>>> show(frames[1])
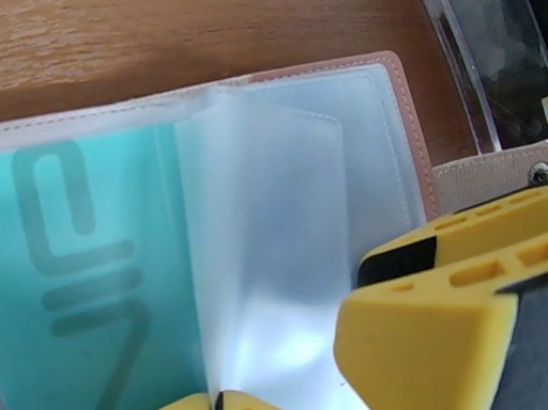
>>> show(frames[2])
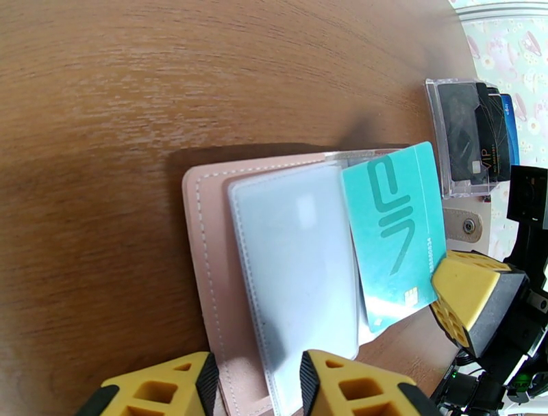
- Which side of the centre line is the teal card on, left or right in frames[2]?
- right
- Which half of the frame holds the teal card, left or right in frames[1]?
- left
